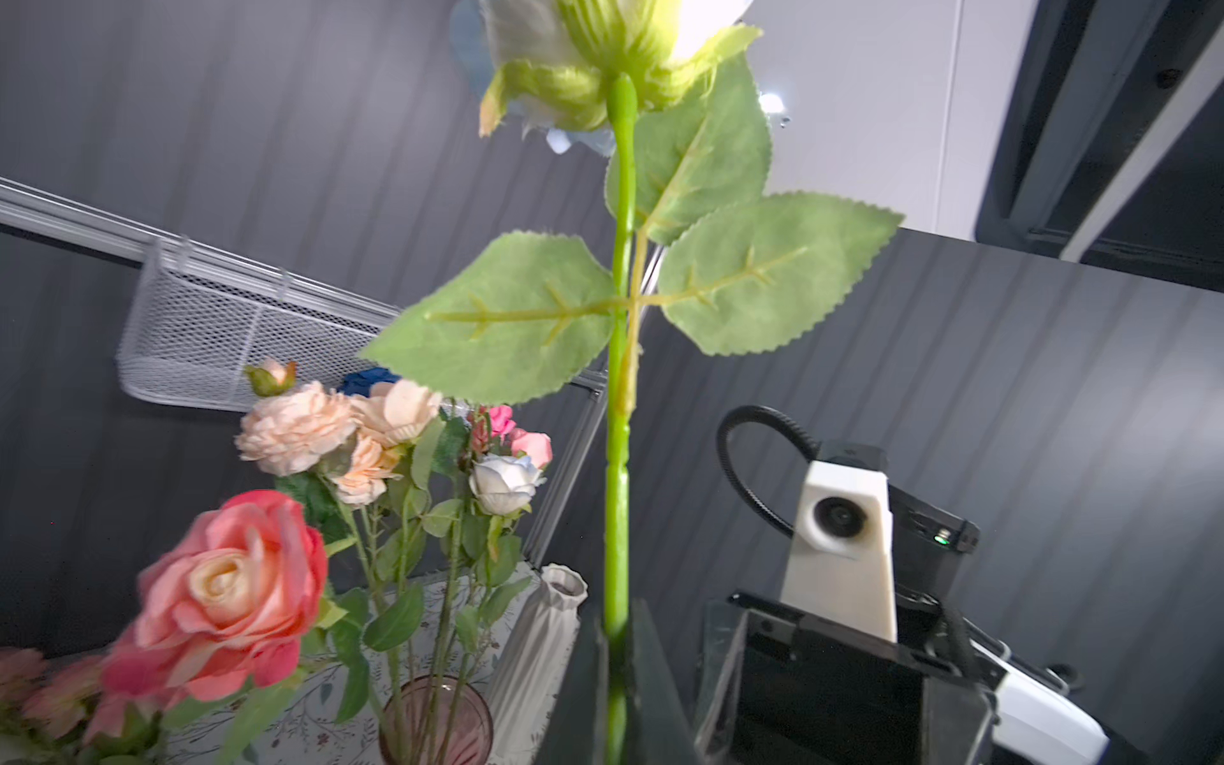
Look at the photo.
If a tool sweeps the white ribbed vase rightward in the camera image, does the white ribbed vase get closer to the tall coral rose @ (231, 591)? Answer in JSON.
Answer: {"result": "no"}
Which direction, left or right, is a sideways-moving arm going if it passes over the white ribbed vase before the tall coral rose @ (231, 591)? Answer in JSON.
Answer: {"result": "left"}
